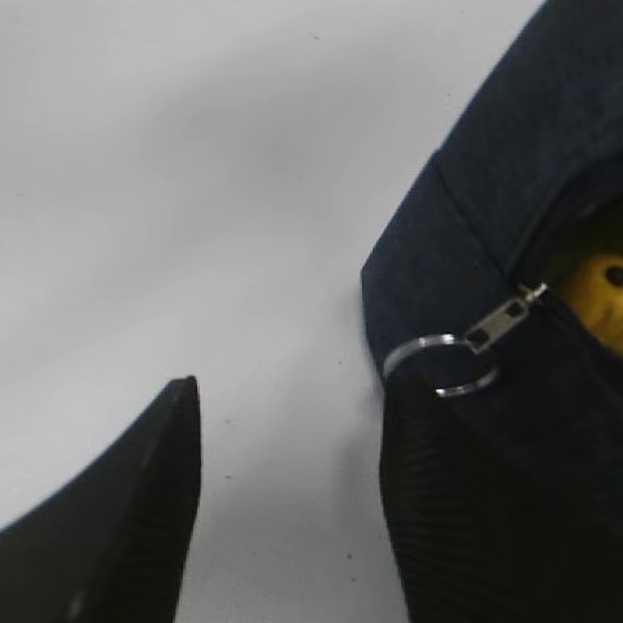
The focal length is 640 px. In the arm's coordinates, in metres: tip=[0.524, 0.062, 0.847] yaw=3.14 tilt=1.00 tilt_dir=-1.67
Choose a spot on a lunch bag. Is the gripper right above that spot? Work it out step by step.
Lunch bag: pixel (608, 430)
Going straight down, the gripper lands at: (242, 528)
Gap right in the image ≈ 0.067 m
Gap up in the image ≈ 0.002 m
Image right, in the arm's axes = (cos(yaw), sin(yaw)) = (cos(3.14), sin(3.14)) = (-1.000, 0.002)
Image up, in the arm's axes = (-sin(yaw), cos(yaw)) = (-0.002, -1.000)
Move = gap right * image right + gap up * image up = 0.067 * (-1.000, 0.002) + 0.002 * (-0.002, -1.000) = (-0.067, -0.002) m
New position = tip + move = (0.524, 0.062) + (-0.067, -0.002) = (0.457, 0.060) m
Length of the move = sqrt((-0.067)^2 + (-0.002)^2) = 0.067 m
Lined up (within 0.02 m)? 0.067 >= 0.02, so no
